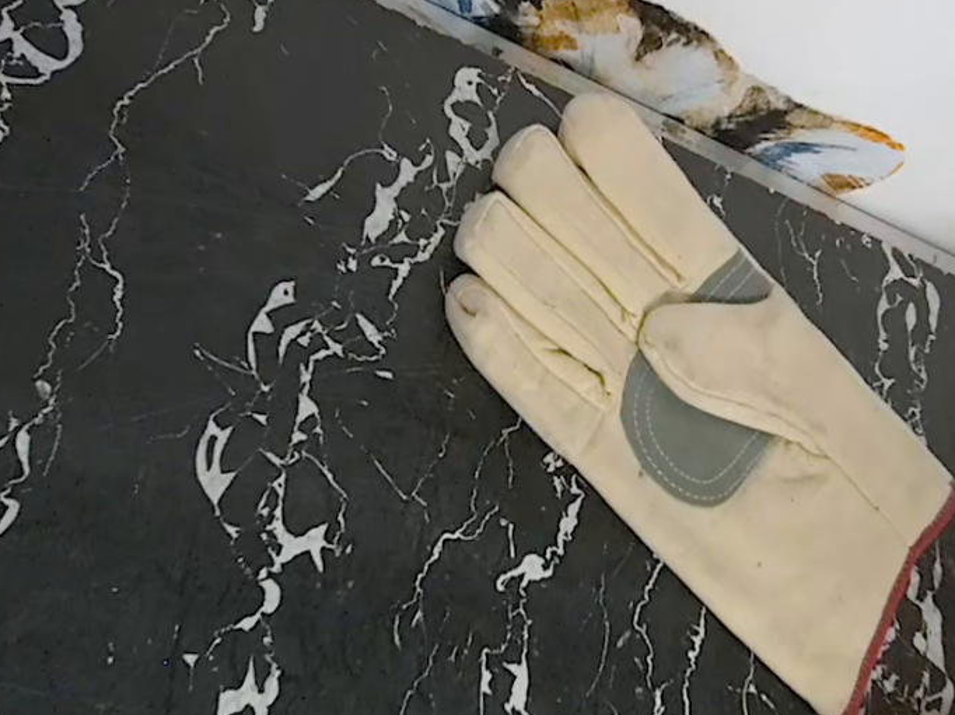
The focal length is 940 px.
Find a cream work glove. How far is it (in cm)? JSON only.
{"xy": [621, 321], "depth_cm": 38.3}
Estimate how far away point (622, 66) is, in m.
0.45
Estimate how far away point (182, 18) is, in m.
0.35
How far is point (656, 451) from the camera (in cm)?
37.5
